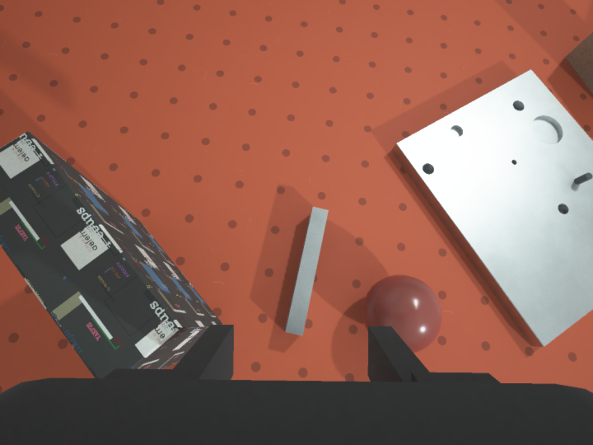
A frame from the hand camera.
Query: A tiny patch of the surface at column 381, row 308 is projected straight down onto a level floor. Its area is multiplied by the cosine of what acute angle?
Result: about 48°
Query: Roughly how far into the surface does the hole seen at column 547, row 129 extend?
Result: about 0.5 cm
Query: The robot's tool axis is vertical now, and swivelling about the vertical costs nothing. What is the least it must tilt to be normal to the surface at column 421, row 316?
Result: about 9°
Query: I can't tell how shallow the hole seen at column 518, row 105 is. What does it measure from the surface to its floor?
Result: about 0.8 cm
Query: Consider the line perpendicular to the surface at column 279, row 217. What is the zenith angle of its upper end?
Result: about 0°
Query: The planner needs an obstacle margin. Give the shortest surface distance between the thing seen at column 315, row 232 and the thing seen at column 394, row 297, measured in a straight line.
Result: about 4.0 cm
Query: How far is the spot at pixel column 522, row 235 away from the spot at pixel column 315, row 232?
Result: about 17.7 cm
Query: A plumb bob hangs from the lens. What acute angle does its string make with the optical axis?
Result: about 16°
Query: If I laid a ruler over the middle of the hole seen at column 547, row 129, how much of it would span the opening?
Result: about 3.0 cm
